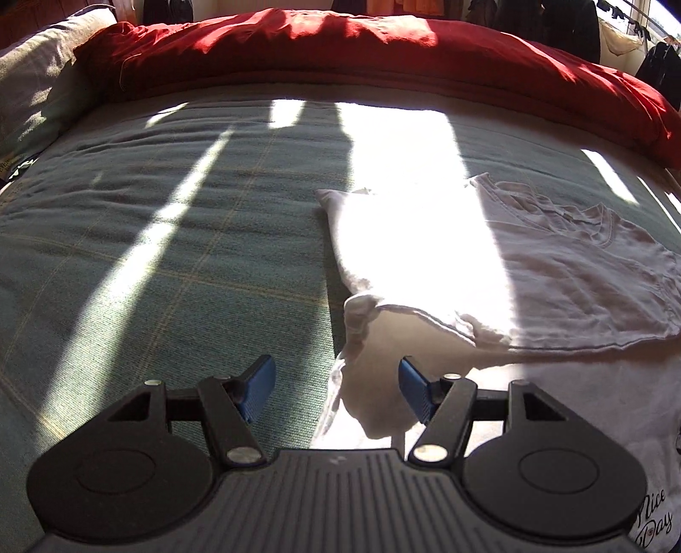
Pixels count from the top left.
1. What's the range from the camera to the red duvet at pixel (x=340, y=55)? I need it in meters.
Roughly 0.488 meters
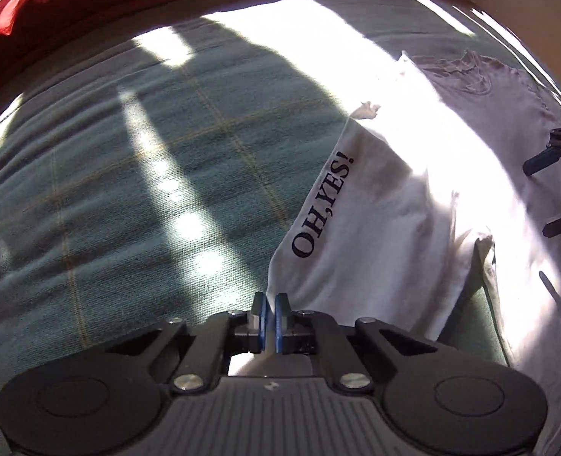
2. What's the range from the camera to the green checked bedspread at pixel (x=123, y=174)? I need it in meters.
Roughly 0.199 meters
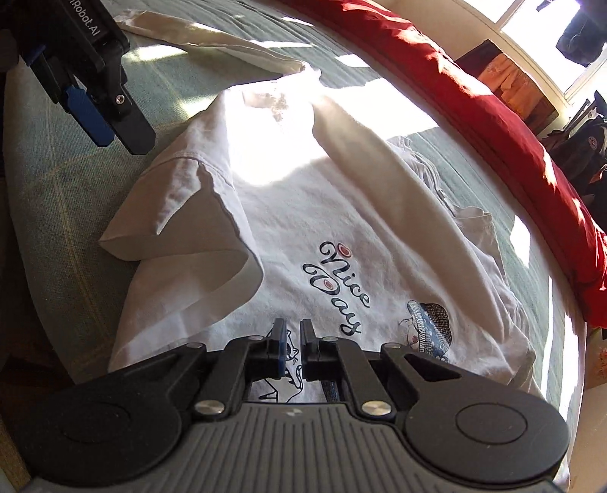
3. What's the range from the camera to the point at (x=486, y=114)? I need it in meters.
Roughly 0.542 meters
